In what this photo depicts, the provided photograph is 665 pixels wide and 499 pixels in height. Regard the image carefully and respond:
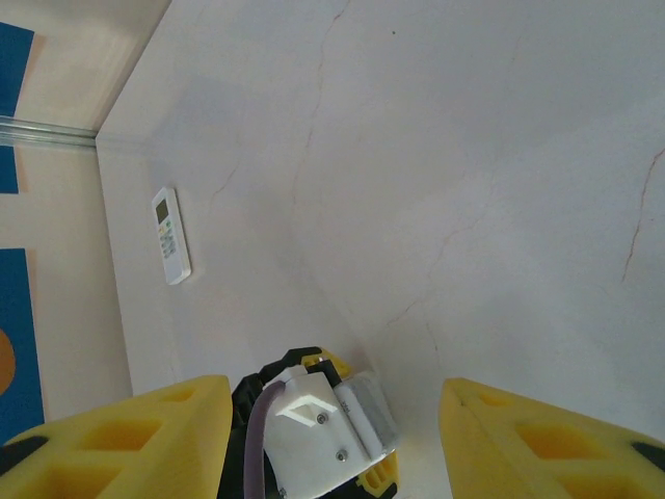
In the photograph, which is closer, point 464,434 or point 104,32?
point 464,434

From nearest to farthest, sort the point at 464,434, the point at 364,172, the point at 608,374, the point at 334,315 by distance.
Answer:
the point at 464,434
the point at 608,374
the point at 364,172
the point at 334,315

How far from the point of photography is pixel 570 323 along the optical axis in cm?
22.6

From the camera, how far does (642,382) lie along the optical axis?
20.4 cm

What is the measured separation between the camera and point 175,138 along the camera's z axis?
56.7 centimetres

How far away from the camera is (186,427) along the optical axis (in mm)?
68

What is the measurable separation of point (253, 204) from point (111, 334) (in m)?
0.55

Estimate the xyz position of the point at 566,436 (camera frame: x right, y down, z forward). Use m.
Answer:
(0.040, 0.032, 0.069)

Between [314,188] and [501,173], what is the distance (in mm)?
169

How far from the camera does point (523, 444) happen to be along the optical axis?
0.06 m

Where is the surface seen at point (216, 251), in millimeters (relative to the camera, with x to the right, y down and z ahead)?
(-139, 2, 499)

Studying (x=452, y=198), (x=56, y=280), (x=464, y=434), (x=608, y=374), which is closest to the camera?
(x=464, y=434)

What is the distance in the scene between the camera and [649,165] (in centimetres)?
19.8

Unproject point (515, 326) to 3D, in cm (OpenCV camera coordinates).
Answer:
(11.3, 4.7, 24.7)

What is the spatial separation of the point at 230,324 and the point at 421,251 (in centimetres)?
28.1

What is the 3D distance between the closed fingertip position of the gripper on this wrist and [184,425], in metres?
0.04

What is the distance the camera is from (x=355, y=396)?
21.5 cm

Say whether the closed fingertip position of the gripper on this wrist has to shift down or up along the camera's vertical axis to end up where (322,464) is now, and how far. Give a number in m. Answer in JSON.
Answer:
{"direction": "down", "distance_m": 0.087}

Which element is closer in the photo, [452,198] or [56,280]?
[452,198]

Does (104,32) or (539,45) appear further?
(104,32)

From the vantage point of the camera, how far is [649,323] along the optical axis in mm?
201

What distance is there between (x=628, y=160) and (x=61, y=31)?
2.420ft

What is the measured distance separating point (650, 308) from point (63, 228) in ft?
3.01

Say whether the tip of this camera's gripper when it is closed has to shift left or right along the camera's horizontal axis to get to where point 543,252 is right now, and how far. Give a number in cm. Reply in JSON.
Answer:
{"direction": "right", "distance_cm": 12.2}

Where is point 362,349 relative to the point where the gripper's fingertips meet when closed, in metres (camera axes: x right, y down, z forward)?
(0.025, 0.049, 0.243)

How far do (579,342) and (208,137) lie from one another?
44.1 centimetres

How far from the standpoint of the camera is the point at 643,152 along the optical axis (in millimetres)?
199
